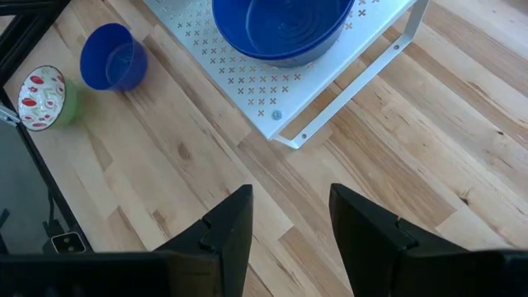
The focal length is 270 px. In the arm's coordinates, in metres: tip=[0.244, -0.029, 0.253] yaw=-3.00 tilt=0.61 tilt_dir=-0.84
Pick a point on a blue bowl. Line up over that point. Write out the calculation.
Blue bowl: pixel (283, 32)
Where the gripper would land: (349, 188)
Offset right in the picture ≈ -0.041 m
Offset up in the picture ≈ 0.145 m
Picture right, in the arm's axes = (cos(yaw), sin(yaw)) = (cos(-3.00), sin(-3.00)) = (-0.990, -0.141)
Picture up, in the arm's axes = (-sin(yaw), cos(yaw)) = (0.141, -0.990)
Move = offset right * picture right + offset up * picture up = -0.041 * (-0.990, -0.141) + 0.145 * (0.141, -0.990) = (0.061, -0.138) m
Target = tip + move = (0.244, -0.029) + (0.061, -0.138) = (0.305, -0.167) m
Length of the move = sqrt(0.061^2 + (-0.138)^2) = 0.151 m
Lined up before the move (within 0.02 m)? 0.151 >= 0.02, so no
